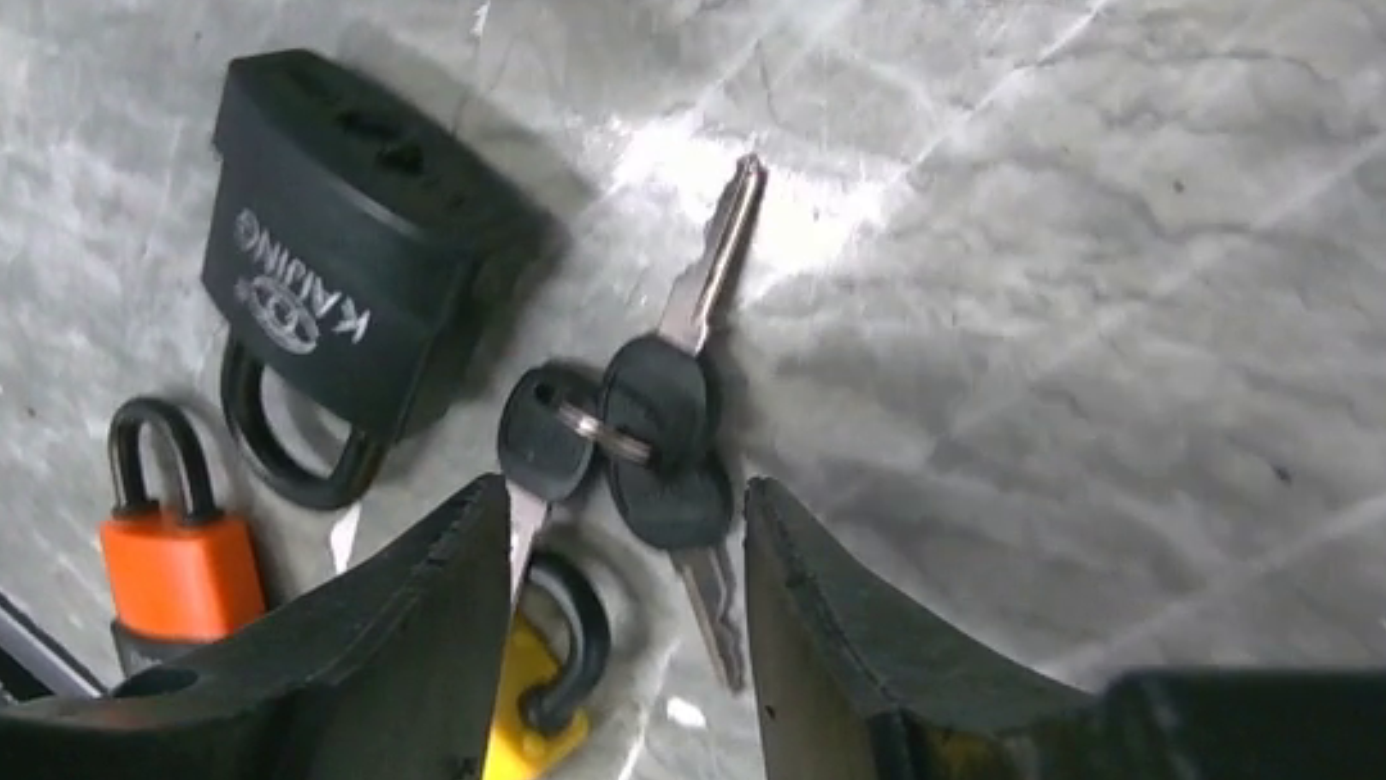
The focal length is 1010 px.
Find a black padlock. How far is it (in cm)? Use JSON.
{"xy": [368, 242], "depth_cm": 16.0}
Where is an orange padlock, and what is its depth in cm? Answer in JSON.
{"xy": [186, 583], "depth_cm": 23.2}
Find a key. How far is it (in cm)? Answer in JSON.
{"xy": [681, 517], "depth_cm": 17.3}
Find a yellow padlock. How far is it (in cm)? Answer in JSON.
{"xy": [537, 724], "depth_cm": 19.0}
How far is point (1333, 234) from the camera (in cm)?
12.3
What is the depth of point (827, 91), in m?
0.146
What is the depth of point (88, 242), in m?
0.239
